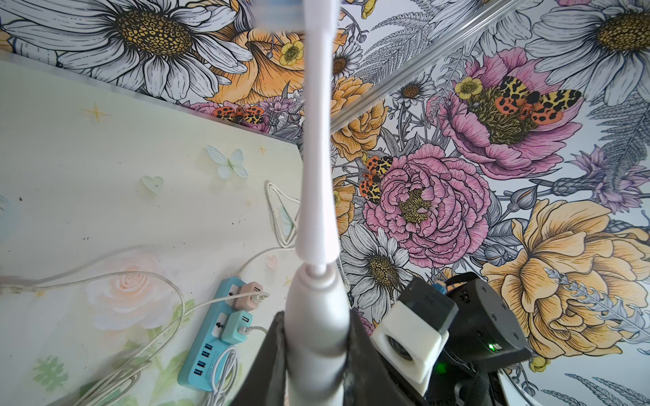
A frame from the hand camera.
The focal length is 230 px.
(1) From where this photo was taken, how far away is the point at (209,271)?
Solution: 43.6 centimetres
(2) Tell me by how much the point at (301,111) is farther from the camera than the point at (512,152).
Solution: 15.8 centimetres
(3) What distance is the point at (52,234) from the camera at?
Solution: 29.4 centimetres
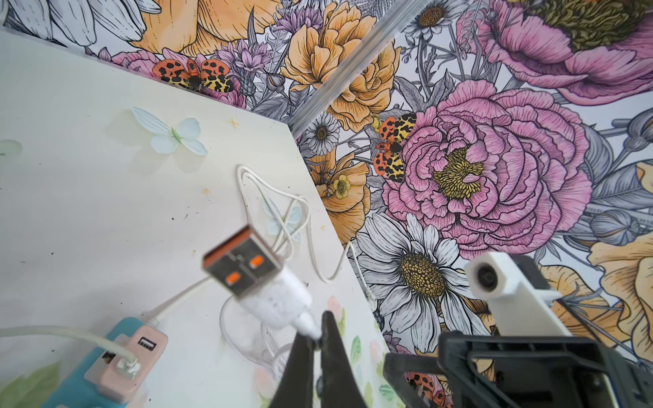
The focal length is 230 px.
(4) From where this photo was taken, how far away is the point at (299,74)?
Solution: 58.6 centimetres
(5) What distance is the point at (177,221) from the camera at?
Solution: 32.4 centimetres
